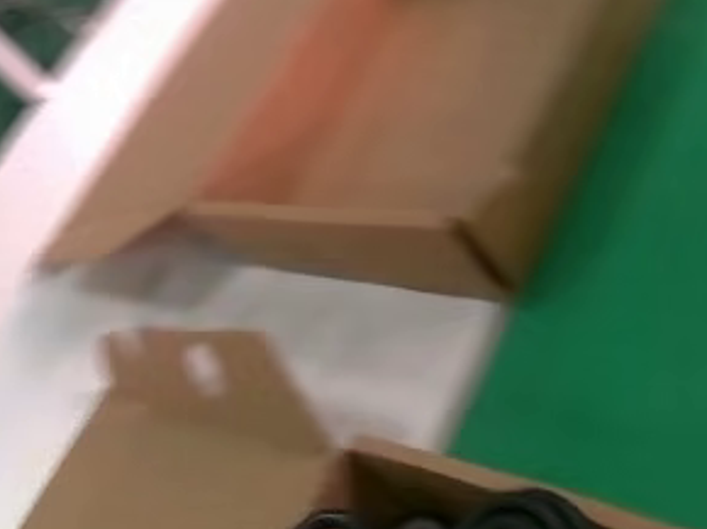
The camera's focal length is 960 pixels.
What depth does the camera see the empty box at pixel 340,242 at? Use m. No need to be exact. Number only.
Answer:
0.42
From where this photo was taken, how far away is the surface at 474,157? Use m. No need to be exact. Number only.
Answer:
0.45
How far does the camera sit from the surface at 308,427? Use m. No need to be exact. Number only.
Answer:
0.35
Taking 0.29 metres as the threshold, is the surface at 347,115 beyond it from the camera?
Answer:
Yes.
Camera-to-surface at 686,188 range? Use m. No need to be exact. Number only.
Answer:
0.38
